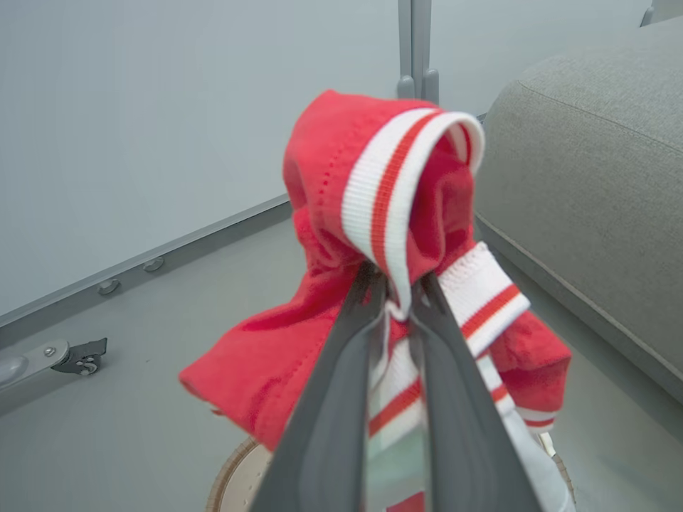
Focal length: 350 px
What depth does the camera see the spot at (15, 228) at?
Approximately 54.1 cm.
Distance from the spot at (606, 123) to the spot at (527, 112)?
Approximately 9.9 cm.
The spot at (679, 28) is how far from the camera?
Approximately 41.5 cm.
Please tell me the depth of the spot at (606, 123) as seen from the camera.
Approximately 33.9 cm.
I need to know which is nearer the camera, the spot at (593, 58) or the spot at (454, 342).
The spot at (454, 342).
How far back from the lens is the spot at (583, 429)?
Approximately 42.6 cm.
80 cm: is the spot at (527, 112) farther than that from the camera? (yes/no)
No.
